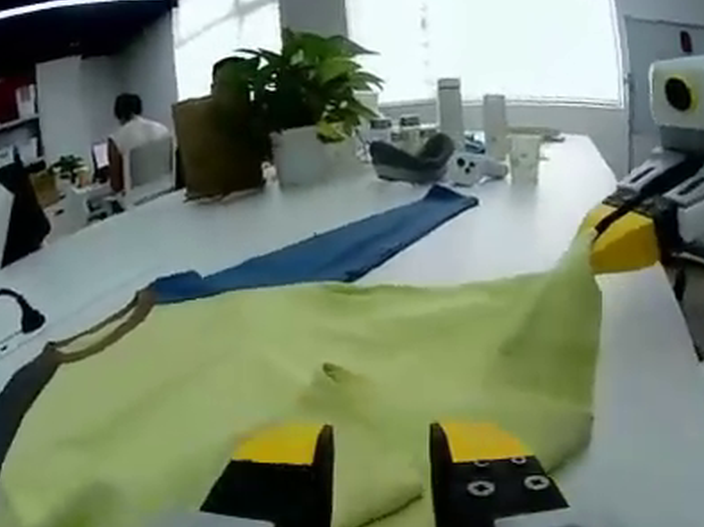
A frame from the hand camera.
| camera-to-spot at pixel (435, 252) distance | 0.38 m |
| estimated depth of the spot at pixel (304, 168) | 0.81 m |
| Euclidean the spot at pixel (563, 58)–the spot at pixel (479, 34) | 0.53 m |
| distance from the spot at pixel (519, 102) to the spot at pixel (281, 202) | 1.83 m |
